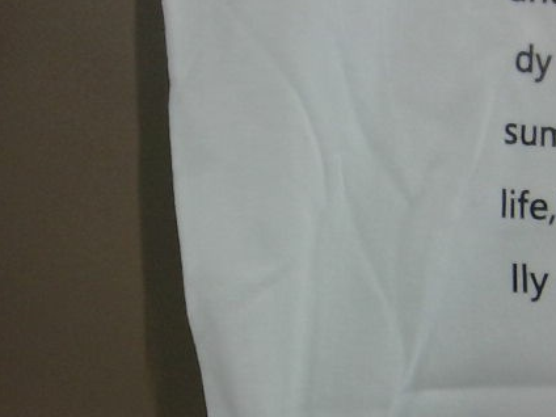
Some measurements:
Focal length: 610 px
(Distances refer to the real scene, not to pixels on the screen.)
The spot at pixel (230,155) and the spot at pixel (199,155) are 1 centimeter apart.
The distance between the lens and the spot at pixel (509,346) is 19 centimeters.
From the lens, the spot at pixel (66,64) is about 17 centimeters away.
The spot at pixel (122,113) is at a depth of 18 centimeters.
